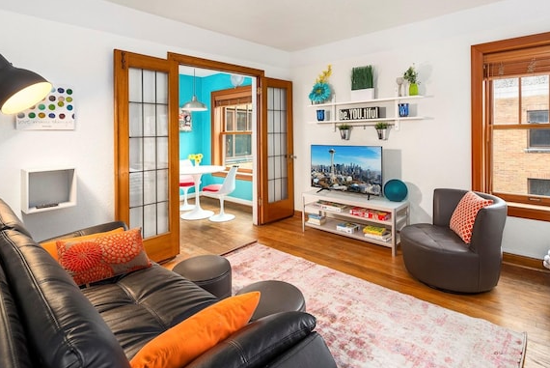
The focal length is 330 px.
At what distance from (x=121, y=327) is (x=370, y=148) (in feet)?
10.9

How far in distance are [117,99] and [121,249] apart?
166cm

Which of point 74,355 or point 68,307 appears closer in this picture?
point 74,355

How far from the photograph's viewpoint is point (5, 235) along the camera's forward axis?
4.48 feet

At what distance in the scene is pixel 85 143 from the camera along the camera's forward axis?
3055 mm

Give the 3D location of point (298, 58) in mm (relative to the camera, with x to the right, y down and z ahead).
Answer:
(356, -1887, 5028)

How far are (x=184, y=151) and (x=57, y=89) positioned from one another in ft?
13.2

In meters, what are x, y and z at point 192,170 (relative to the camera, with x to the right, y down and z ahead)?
(-1.33, -0.22, 5.36)

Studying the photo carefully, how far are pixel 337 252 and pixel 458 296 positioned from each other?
1335 millimetres

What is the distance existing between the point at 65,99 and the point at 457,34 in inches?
154

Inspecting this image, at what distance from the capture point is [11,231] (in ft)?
4.75

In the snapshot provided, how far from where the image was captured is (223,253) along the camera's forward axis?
3756mm

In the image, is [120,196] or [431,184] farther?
[431,184]

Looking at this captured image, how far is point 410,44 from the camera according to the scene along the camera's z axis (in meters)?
3.89

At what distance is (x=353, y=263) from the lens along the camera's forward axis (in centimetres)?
346

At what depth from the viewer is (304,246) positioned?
398 centimetres

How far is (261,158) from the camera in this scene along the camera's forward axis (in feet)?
15.8

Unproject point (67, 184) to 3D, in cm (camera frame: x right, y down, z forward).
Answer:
(-188, 0, 300)

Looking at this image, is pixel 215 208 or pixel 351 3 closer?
pixel 351 3

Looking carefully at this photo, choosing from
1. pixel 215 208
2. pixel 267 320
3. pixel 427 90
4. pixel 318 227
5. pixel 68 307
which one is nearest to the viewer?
pixel 68 307

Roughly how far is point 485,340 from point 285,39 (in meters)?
3.88

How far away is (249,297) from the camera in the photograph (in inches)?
47.0

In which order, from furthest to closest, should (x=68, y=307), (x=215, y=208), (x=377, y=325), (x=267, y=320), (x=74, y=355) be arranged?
(x=215, y=208)
(x=377, y=325)
(x=267, y=320)
(x=68, y=307)
(x=74, y=355)
